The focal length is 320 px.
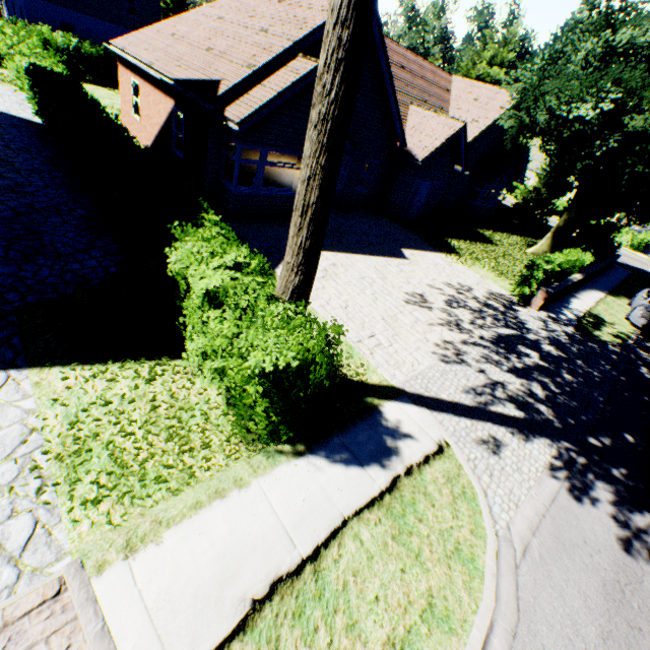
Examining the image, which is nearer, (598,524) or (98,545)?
(98,545)

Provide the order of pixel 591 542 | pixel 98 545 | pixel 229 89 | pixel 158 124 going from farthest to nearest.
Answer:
pixel 158 124
pixel 229 89
pixel 591 542
pixel 98 545

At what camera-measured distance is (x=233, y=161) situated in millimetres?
18297

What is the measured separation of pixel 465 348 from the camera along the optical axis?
9703mm

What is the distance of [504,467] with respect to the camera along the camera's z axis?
6492mm

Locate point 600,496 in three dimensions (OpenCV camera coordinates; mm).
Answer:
(5651, 3507, 6660)

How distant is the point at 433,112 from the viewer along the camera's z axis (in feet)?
57.8

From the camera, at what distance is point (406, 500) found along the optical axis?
17.3 feet

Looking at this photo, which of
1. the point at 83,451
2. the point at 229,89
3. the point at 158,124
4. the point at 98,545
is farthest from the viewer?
the point at 158,124

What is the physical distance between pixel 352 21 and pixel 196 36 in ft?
45.7

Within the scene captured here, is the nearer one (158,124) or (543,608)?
(543,608)

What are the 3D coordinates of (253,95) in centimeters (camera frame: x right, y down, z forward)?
(-225, -719, 1020)

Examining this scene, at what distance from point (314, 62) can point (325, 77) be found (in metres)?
8.55

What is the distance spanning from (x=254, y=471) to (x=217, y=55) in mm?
13818

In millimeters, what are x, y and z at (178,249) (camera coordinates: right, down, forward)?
(-2501, -1290, 5539)

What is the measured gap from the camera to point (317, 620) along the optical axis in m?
3.79

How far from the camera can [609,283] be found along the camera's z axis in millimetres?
21094

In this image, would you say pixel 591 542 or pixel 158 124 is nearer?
pixel 591 542

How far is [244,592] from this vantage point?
3793 millimetres

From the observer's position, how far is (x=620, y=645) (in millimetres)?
4578

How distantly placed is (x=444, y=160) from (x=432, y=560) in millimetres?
19471

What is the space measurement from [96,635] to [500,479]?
20.9 feet

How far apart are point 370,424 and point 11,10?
5173 centimetres
